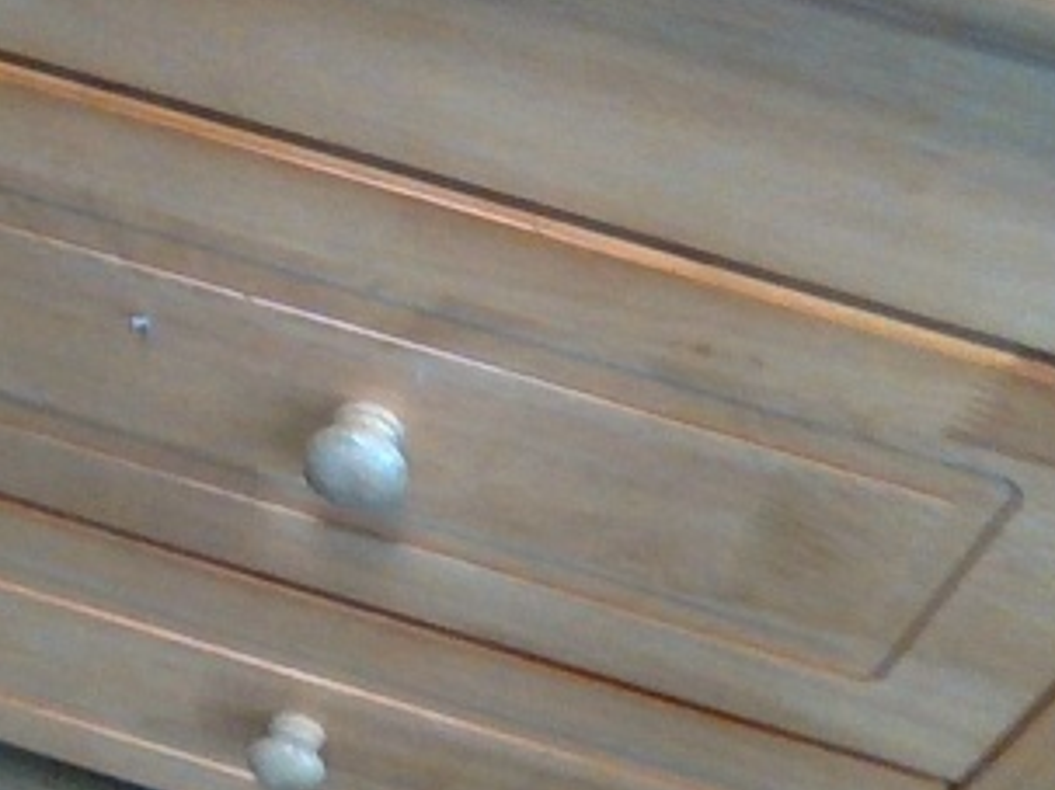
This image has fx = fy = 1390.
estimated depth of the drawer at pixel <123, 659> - 45 centimetres.
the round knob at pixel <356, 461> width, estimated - 2 centimetres.
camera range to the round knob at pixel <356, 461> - 33 centimetres.
